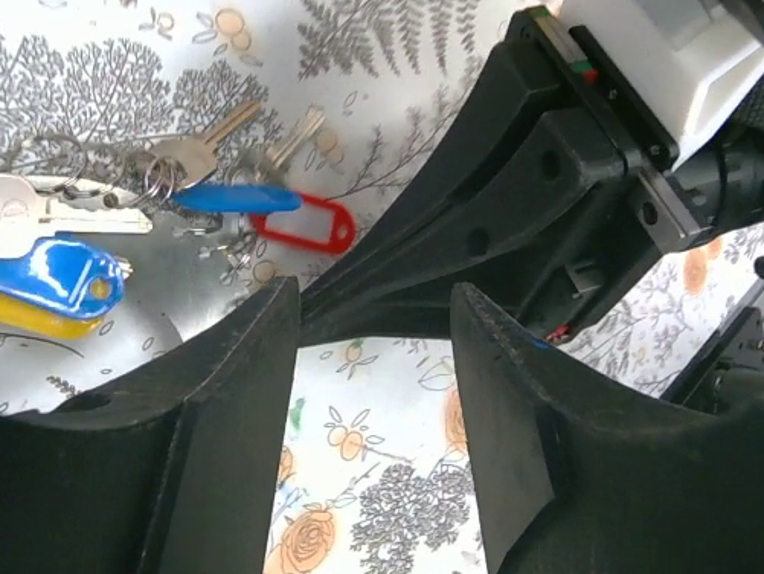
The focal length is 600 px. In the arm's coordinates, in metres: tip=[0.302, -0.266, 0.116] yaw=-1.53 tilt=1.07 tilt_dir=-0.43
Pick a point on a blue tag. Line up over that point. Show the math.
Blue tag: pixel (209, 196)
Where the gripper would land: (210, 272)
Gap right in the picture ≈ -0.007 m
Gap up in the picture ≈ 0.027 m
Picture right, in the arm's axes = (cos(yaw), sin(yaw)) = (cos(-1.53), sin(-1.53)) = (0.041, -0.999)
Picture up, in the arm's axes = (-sin(yaw), cos(yaw)) = (0.999, 0.041)
Move = gap right * picture right + gap up * picture up = -0.007 * (0.041, -0.999) + 0.027 * (0.999, 0.041) = (0.027, 0.008) m
New position = tip + move = (0.302, -0.266) + (0.027, 0.008) = (0.329, -0.258) m
Length of the move = sqrt(0.027^2 + 0.008^2) = 0.028 m
Lined up already (within 0.02 m)? 0.028 >= 0.02, so no
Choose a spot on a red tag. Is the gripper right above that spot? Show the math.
Red tag: pixel (345, 229)
Where the gripper would land: (210, 272)
Gap right in the picture ≈ 0.061 m
Gap up in the picture ≈ 0.016 m
Picture right, in the arm's axes = (cos(yaw), sin(yaw)) = (cos(-1.53), sin(-1.53)) = (0.041, -0.999)
Picture up, in the arm's axes = (-sin(yaw), cos(yaw)) = (0.999, 0.041)
Move = gap right * picture right + gap up * picture up = 0.061 * (0.041, -0.999) + 0.016 * (0.999, 0.041) = (0.018, -0.060) m
New position = tip + move = (0.302, -0.266) + (0.018, -0.060) = (0.320, -0.326) m
Length of the move = sqrt(0.018^2 + (-0.060)^2) = 0.063 m
Lined up (within 0.02 m)? 0.063 >= 0.02, so no
